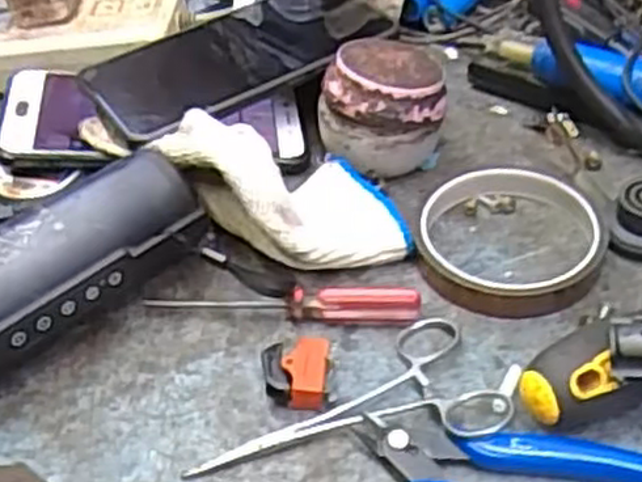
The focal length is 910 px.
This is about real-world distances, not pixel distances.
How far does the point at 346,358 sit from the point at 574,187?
0.14 m

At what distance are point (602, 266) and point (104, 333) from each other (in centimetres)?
22.6

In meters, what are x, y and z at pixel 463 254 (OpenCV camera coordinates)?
(0.068, 0.007, 0.432)

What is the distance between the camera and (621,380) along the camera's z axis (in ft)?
1.09

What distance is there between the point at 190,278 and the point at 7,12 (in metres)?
0.23

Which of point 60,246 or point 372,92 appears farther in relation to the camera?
point 372,92

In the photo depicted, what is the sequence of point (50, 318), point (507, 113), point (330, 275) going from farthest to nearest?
point (507, 113) > point (330, 275) > point (50, 318)

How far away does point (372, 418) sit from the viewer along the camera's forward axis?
357 mm

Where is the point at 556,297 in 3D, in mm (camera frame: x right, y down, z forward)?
(103, 25, 396)

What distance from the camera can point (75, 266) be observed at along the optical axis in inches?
15.14

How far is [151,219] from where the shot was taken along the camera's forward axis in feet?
1.31

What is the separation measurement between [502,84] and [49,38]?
0.26 m

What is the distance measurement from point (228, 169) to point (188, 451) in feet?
0.40

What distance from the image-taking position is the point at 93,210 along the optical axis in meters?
0.39

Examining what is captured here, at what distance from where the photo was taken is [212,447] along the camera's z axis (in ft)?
1.19

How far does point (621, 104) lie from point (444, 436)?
0.732ft

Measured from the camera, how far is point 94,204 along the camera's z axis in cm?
39.6

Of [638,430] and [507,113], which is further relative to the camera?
[507,113]

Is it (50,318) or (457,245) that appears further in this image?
(457,245)

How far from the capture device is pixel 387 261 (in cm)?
42.5

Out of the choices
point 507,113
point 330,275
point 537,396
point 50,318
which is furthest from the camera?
point 507,113

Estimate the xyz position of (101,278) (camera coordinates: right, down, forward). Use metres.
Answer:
(-0.092, 0.016, 0.387)

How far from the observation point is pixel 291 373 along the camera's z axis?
1.206 ft
